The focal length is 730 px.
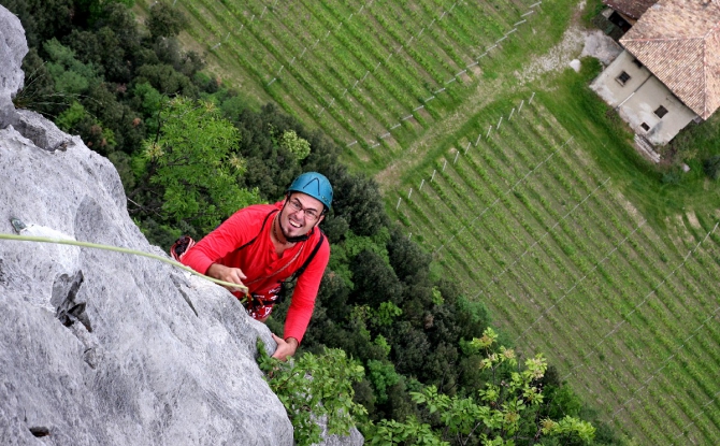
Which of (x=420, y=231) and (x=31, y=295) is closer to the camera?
(x=31, y=295)

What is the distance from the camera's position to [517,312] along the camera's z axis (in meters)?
42.9

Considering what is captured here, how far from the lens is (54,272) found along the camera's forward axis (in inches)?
322

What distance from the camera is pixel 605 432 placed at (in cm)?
3291

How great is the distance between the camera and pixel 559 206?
4703cm

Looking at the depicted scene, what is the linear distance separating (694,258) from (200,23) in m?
35.4

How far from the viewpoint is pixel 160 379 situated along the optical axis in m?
9.38

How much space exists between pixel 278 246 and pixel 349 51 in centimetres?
3637

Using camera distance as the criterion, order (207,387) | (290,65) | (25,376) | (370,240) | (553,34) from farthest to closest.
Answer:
(553,34)
(290,65)
(370,240)
(207,387)
(25,376)

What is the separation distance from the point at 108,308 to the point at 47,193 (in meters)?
1.62

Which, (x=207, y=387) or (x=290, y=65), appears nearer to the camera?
(x=207, y=387)

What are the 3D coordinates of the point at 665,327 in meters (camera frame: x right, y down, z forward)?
(19.23, 6.56, 45.78)

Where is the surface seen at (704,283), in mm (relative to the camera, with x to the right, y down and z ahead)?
(22688, 3964, 47938)

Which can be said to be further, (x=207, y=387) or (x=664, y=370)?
(x=664, y=370)

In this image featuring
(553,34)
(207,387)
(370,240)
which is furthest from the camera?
(553,34)

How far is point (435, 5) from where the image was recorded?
50.7 metres

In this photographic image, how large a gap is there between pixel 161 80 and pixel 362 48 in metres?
16.1

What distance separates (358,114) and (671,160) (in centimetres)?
2327

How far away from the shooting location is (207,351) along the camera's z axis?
10.9 meters

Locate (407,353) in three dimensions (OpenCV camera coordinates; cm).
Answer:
(219, 595, 3331)

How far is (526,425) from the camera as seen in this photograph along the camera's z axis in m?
24.6

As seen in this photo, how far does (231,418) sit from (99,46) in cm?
2887

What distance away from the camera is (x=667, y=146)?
52.1 meters
